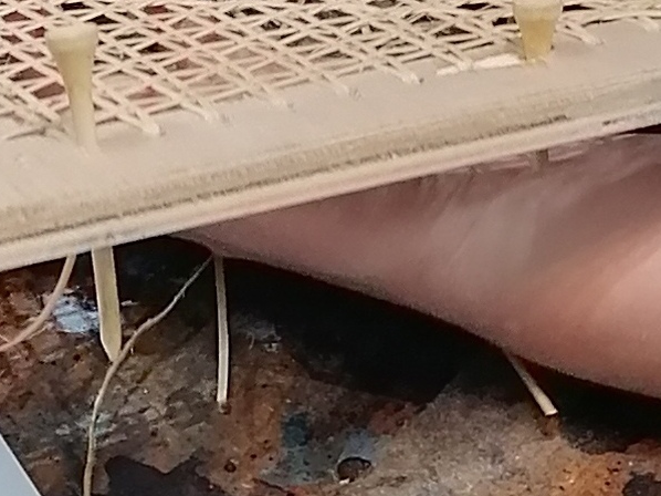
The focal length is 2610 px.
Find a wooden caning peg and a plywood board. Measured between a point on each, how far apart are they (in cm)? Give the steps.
Wooden caning peg: at (82, 120), depth ≈ 49.5 cm
Plywood board: at (252, 57), depth ≈ 53.3 cm
Offset in the image plane ≈ 3.4 cm
Depth offset = 53.3 - 49.5 = 3.8 cm
Straight-line distance = √(offset in the image plane² + depth offset²) = √(3.4² + 3.8²) = 5.1 cm
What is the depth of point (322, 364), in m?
0.577
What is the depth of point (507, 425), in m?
0.561
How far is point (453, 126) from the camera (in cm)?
51.0
